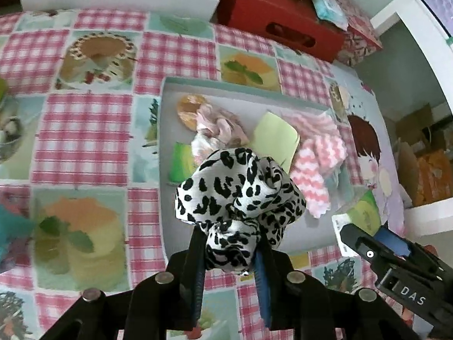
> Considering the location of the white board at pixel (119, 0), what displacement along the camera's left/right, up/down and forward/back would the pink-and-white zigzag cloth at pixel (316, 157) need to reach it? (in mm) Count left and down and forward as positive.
(+320, -288, -1)
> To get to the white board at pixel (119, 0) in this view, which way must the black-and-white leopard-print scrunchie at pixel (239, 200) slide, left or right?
left
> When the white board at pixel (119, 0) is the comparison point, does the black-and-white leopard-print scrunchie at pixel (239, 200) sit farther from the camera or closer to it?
closer
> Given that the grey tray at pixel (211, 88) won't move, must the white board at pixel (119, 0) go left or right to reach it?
right
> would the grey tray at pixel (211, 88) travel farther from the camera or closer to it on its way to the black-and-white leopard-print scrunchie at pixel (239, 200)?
closer
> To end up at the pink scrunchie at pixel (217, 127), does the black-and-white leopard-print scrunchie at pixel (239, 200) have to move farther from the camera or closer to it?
farther
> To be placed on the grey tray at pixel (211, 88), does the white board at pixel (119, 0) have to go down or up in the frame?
down
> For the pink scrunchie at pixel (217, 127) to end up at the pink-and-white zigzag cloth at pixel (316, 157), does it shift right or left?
right
